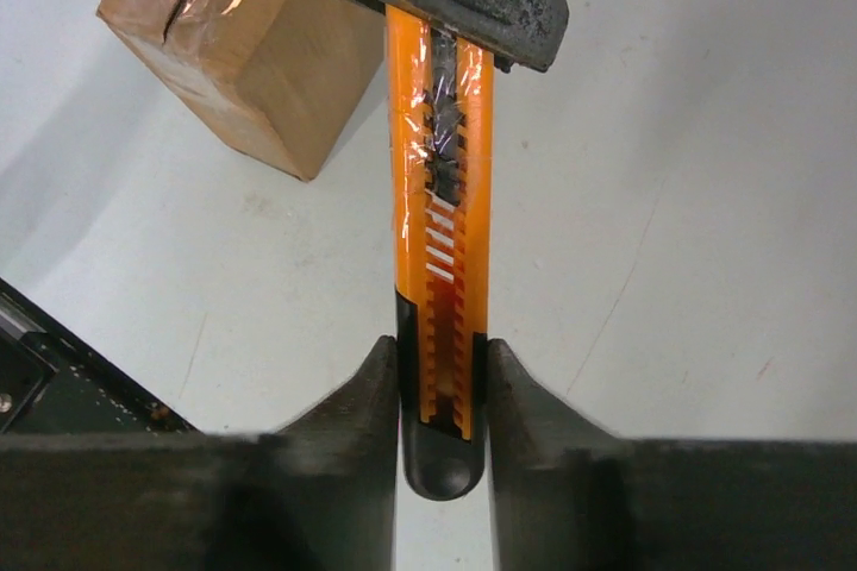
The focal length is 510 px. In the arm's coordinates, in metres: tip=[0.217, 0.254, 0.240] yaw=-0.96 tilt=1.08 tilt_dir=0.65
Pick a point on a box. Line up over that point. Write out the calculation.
Box: at (266, 62)
Where the gripper would land: (444, 347)
Offset right in the image ≈ -0.096 m
Offset up in the image ≈ 0.152 m
Image right, in the arm's axes = (cos(yaw), sin(yaw)) = (cos(-0.96), sin(-0.96)) = (0.574, -0.819)
Image up, in the arm's axes = (-sin(yaw), cos(yaw)) = (0.819, 0.574)
Move = offset right × image right + offset up × image up = -0.096 × (0.574, -0.819) + 0.152 × (0.819, 0.574) = (0.069, 0.166) m
Goal = tip + move = (0.217, 0.254) + (0.069, 0.166) = (0.286, 0.420) m
Length of the move = √(0.069² + 0.166²) = 0.180 m
Already lined up (within 0.02 m)? 0.180 ≥ 0.02, so no
